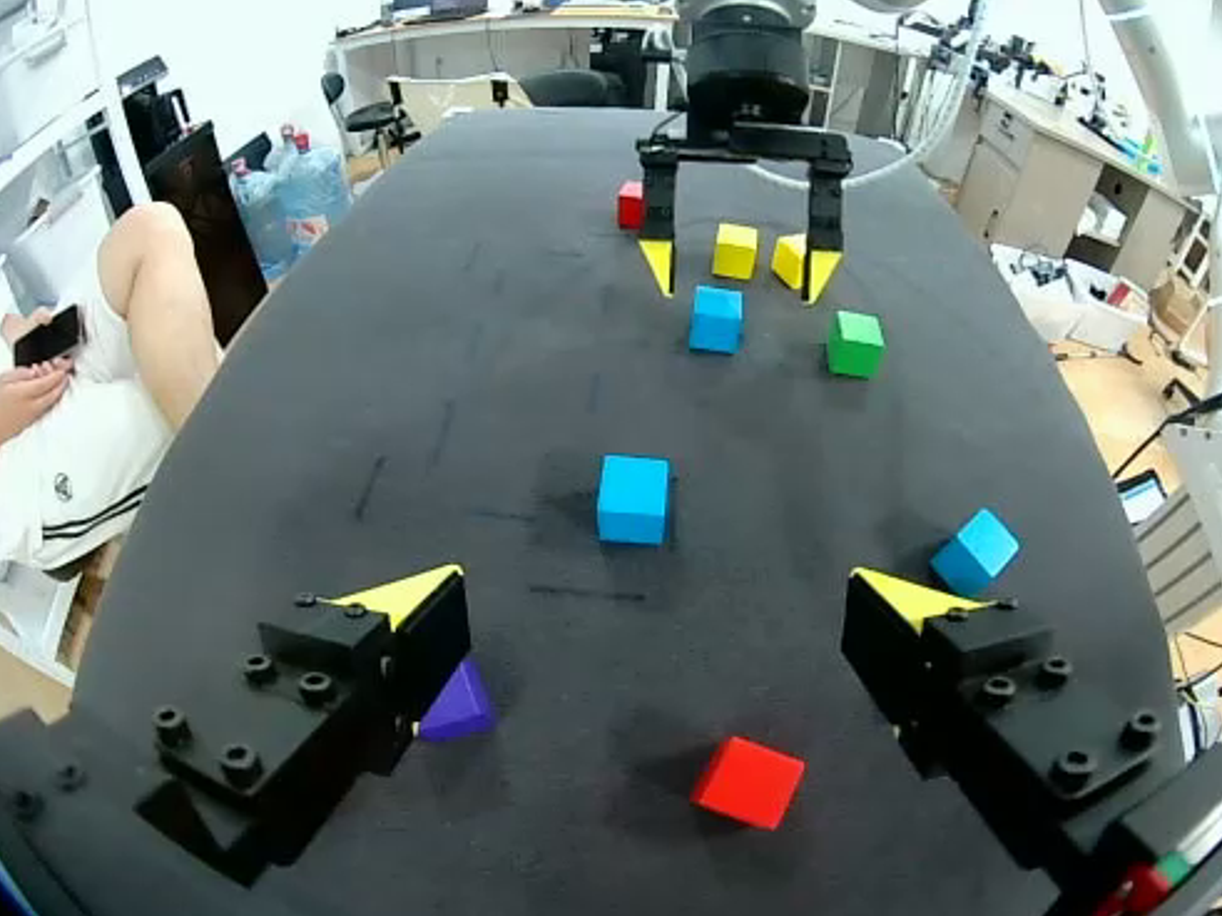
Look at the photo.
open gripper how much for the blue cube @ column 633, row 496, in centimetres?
About 3.0 centimetres
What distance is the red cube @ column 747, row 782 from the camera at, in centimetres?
About 14.6 centimetres
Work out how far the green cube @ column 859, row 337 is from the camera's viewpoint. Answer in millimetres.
About 314 millimetres
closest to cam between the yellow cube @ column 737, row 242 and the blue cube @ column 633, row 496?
The blue cube
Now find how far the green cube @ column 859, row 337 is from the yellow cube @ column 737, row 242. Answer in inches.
About 4.8 inches
